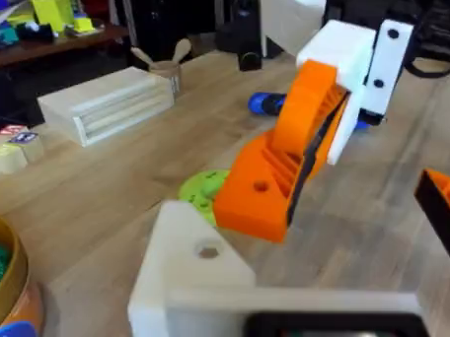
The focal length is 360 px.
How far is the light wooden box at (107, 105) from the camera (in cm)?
59.0
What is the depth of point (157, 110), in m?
0.64
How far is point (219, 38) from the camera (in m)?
0.90
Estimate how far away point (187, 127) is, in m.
0.60
